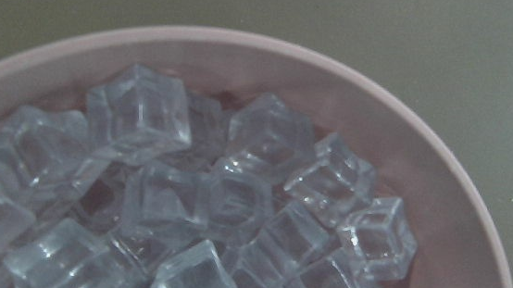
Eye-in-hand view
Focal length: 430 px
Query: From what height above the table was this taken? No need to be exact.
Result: 8 inches
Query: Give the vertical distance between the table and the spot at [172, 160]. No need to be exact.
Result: 2 inches
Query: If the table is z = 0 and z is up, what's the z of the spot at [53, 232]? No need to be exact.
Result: 2 inches
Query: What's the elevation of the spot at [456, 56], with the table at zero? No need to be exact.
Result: 0 inches
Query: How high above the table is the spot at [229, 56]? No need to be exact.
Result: 3 inches
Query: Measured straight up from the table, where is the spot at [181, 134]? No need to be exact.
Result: 3 inches
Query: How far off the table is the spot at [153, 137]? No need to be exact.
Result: 3 inches
